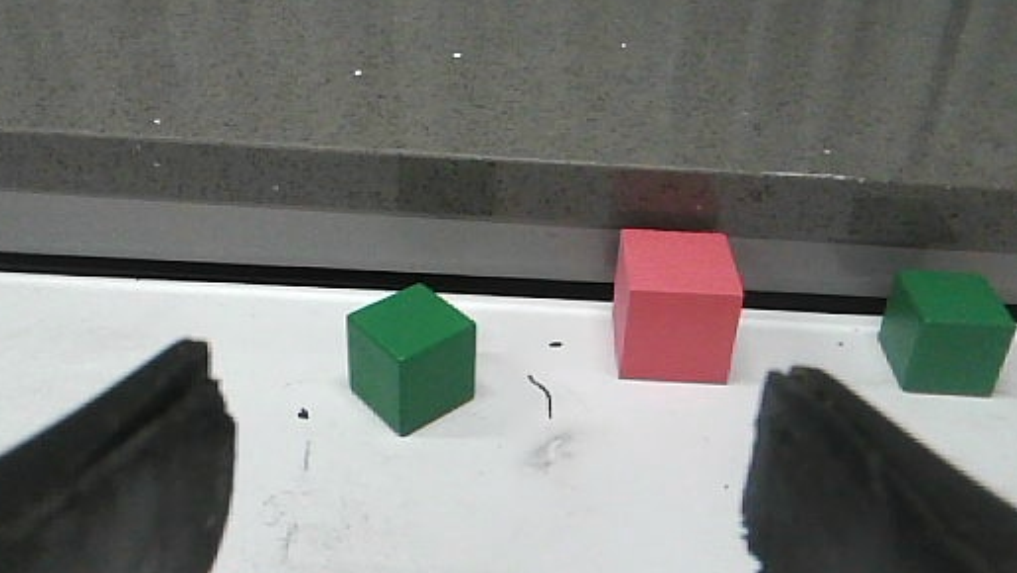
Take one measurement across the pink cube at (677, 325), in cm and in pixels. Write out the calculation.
Real size ≈ 8.1 cm
Edges: (675, 381), (681, 233)
Size in pixels = sqrt((681 - 675)^2 + (381 - 233)^2) = 148 px
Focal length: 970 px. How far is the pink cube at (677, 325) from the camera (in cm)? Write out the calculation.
Distance from the camera = focal length * real size / size in pixels = 970 * 8.1 / 148 = 53.1 cm
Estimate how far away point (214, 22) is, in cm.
70.3
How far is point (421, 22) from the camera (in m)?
0.725
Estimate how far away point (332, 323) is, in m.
0.556
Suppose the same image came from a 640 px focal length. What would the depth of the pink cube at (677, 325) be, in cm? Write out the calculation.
Distance from the camera = focal length * real size / size in pixels = 640 * 8.1 / 148 = 35.0 cm
